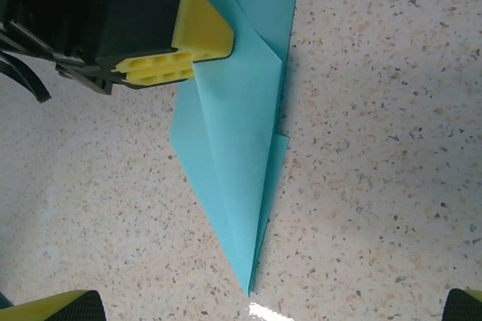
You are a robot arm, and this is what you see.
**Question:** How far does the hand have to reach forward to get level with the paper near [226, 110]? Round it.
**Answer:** 13 cm

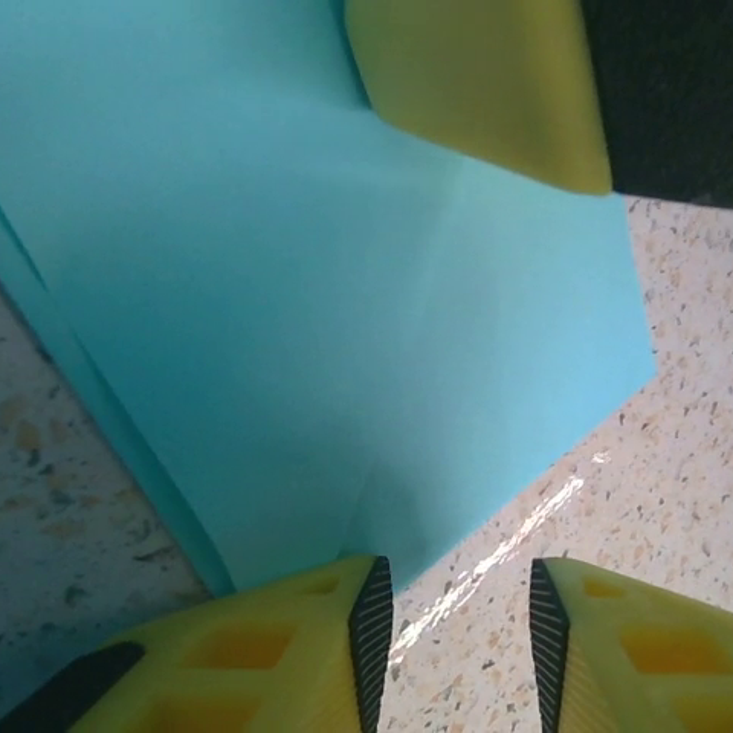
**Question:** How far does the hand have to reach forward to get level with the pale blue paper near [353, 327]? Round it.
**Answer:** 1 cm

